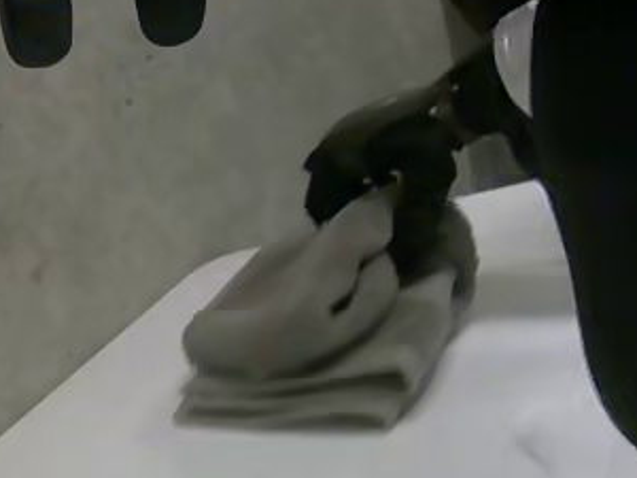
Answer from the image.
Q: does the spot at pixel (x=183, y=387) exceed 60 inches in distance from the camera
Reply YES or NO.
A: NO
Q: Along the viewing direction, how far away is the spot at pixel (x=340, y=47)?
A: 54.4 inches
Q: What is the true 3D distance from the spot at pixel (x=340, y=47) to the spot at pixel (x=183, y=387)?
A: 33.6 inches
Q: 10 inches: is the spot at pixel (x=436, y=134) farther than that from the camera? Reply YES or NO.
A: YES
